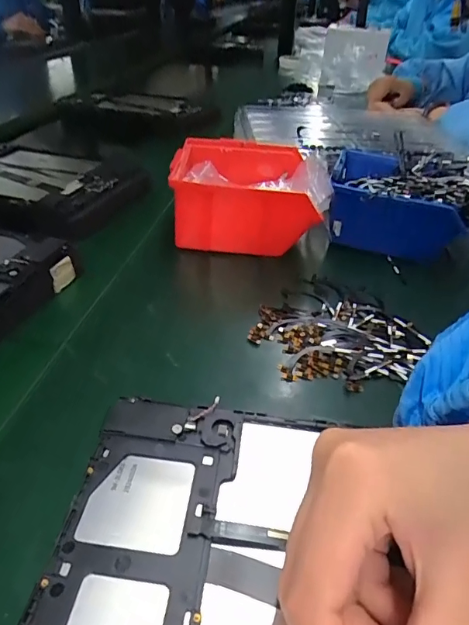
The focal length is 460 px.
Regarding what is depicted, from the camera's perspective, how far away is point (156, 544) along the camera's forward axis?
0.588 feet

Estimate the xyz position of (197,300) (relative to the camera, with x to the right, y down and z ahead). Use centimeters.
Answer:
(-3.1, -1.0, 37.5)

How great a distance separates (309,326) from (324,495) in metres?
0.20

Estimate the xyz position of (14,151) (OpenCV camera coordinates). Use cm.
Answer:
(-26.3, -19.2, 54.1)

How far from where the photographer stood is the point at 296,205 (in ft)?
1.24

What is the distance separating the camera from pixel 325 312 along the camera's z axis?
352mm

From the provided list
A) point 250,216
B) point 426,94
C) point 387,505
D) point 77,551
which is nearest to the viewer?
point 387,505

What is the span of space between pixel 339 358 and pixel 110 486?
0.17 meters

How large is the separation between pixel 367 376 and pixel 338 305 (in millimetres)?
76

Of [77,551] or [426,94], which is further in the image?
[426,94]

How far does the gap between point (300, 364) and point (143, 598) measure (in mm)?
172

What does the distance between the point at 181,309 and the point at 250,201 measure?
0.350 feet

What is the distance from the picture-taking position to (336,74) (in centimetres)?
88.9

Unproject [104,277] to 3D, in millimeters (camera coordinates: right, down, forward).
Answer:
(-113, -31, 396)

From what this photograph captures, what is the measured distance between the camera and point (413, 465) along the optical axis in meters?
0.14

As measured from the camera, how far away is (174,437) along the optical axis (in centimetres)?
21.9

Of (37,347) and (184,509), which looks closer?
(184,509)

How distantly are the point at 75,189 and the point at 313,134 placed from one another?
304mm

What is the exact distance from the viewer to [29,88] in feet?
4.18

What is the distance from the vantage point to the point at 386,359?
0.31 meters

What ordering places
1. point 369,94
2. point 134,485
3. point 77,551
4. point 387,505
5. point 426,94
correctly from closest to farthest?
point 387,505 < point 77,551 < point 134,485 < point 426,94 < point 369,94

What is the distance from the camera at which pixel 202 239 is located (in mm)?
406
